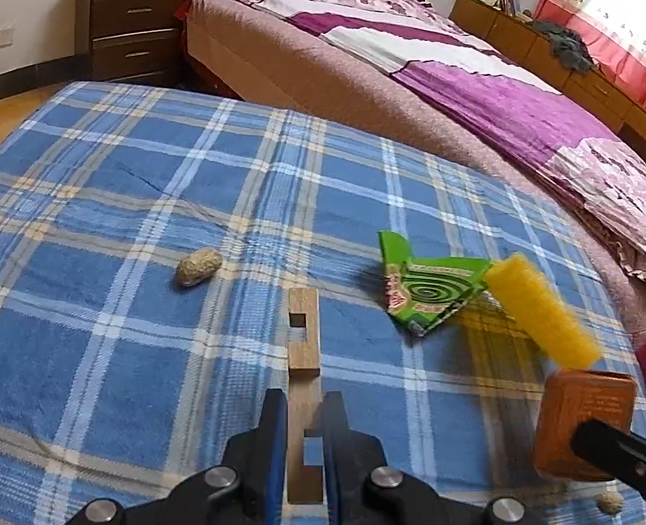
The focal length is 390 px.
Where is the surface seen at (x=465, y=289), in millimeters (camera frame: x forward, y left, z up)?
(212, -81, -14)

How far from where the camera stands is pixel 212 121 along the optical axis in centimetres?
30.5

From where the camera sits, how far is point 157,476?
0.402 ft

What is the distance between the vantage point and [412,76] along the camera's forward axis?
0.877 meters

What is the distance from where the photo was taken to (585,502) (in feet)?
0.531

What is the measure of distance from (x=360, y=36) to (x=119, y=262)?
3.520 ft

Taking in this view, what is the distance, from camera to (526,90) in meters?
1.301

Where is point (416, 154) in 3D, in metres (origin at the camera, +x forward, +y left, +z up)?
(0.371, -0.092, 0.107)

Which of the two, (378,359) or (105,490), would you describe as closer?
(105,490)

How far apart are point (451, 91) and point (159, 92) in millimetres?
730

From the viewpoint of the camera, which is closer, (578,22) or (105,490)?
(105,490)

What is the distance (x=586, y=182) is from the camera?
663 mm

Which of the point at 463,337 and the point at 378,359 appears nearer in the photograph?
the point at 378,359

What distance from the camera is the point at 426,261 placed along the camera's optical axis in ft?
0.812

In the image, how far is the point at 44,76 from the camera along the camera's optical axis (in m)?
1.306

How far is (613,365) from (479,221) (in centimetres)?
17.5

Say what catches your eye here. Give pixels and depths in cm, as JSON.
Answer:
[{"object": "peanut shell", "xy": [198, 267], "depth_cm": 18.5}, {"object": "notched flat wooden strip", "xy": [302, 365], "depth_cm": 12.5}]

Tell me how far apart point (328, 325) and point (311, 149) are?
17.2 cm
